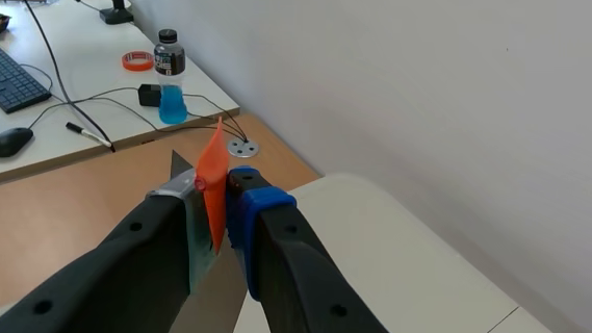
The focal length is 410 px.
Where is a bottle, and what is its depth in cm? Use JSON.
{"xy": [170, 53], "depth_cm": 88.4}
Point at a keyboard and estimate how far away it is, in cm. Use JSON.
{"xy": [10, 85], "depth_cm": 104.8}
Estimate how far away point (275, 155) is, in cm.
96.1
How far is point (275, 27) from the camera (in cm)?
89.0
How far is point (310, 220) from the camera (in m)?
0.518
